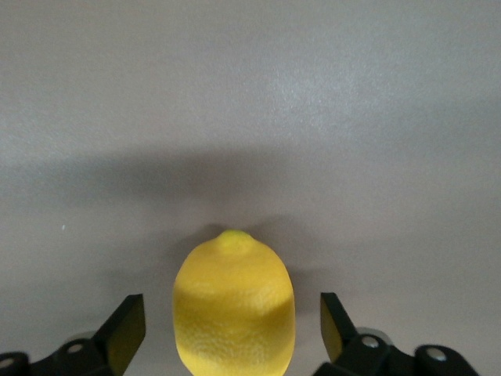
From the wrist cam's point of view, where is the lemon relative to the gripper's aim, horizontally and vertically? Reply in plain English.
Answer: 0.2 cm to the right and 1.6 cm up, roughly.
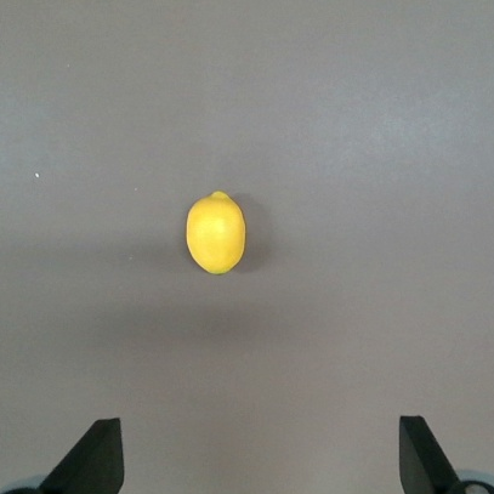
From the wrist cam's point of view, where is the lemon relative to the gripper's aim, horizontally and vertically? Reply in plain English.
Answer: 6.8 cm to the left and 5.5 cm up, roughly.
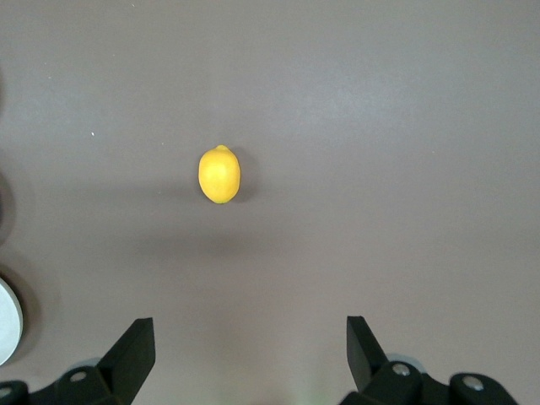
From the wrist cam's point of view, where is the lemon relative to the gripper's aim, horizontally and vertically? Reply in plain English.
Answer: 6.6 cm to the left and 7.9 cm up, roughly.
